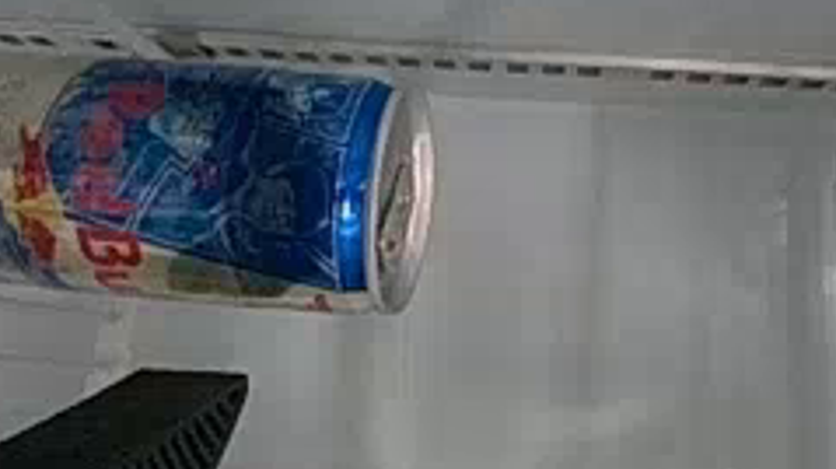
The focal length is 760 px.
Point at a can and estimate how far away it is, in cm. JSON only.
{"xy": [201, 180], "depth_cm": 14.6}
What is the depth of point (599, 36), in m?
0.27
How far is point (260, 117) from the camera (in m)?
0.15
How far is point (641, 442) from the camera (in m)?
0.29
